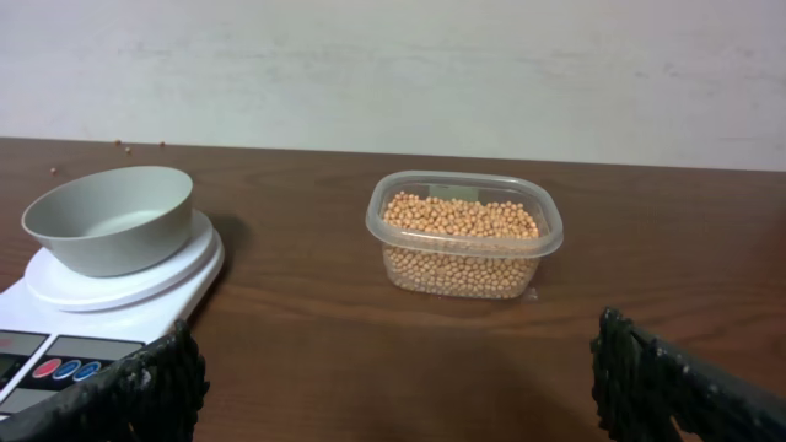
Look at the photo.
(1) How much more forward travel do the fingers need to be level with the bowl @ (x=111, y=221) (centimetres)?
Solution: The bowl @ (x=111, y=221): 25.6 centimetres.
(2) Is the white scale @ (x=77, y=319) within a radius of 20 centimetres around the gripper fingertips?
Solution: No.
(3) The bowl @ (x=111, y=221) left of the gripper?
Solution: Yes.
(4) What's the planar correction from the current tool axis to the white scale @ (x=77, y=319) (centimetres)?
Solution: Shift 23.2 centimetres to the left and 11.8 centimetres down.
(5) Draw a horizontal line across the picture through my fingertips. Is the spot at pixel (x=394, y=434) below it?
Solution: Yes.
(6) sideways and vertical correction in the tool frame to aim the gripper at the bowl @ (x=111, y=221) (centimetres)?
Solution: To line the gripper up with the bowl @ (x=111, y=221) in its own frame, it should move 25.8 centimetres to the left and 8.2 centimetres down.
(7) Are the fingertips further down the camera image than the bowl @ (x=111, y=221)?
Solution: Yes.
